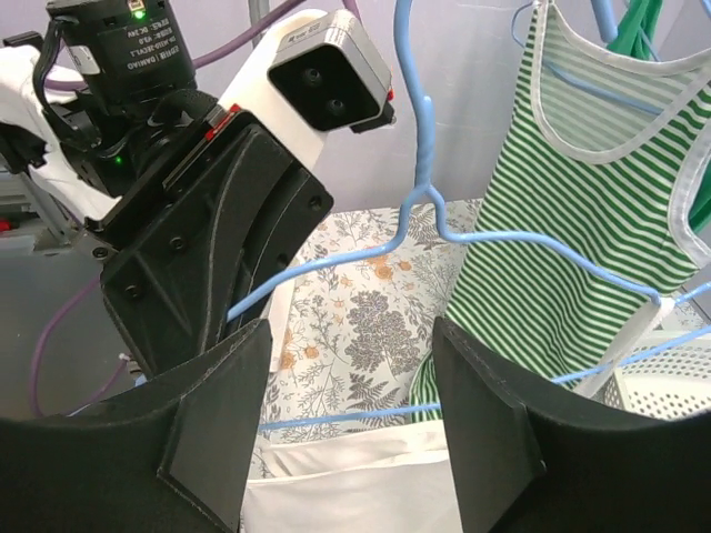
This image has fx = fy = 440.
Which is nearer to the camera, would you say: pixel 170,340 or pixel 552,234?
Pixel 170,340.
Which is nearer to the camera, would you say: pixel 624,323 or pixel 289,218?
Pixel 289,218.
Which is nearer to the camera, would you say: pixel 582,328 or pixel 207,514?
Pixel 207,514.
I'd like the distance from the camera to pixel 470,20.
Approximately 0.649 metres.
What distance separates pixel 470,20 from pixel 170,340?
Approximately 0.673 metres.
